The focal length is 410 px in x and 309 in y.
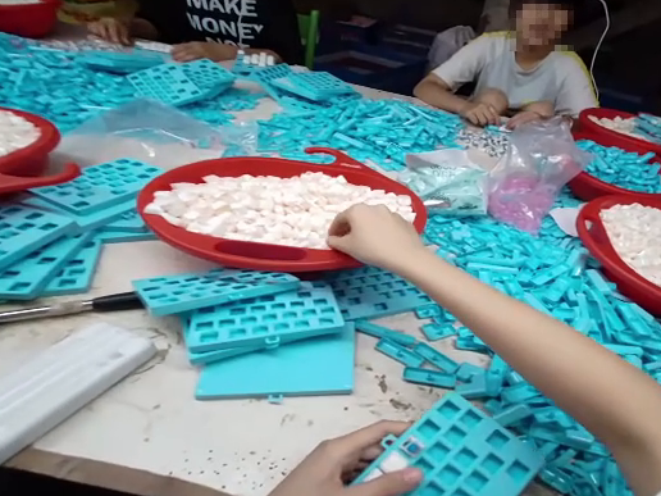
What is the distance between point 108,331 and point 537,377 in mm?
399

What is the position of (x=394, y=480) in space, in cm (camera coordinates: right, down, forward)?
(4.5, 21.5, 28.5)

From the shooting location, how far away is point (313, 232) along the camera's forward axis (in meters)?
0.511

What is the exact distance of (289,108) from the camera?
1002 millimetres

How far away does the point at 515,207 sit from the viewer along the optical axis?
628mm

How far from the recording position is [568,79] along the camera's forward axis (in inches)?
41.53

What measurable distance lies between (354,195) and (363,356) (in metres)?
0.277

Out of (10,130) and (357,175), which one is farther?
(10,130)

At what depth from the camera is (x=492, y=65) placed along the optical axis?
113.9 cm

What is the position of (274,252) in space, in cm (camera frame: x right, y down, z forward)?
(-5.2, 0.6, 44.7)

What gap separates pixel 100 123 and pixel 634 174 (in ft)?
3.336

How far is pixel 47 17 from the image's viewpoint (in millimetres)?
1288

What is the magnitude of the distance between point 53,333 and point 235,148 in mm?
497

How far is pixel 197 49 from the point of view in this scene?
1.223 meters

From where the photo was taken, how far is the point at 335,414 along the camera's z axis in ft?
1.306

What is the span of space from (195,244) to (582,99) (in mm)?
1177

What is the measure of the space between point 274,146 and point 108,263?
0.428 m

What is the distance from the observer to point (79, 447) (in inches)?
15.52

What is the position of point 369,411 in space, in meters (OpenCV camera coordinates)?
(0.039, 0.208, 0.398)
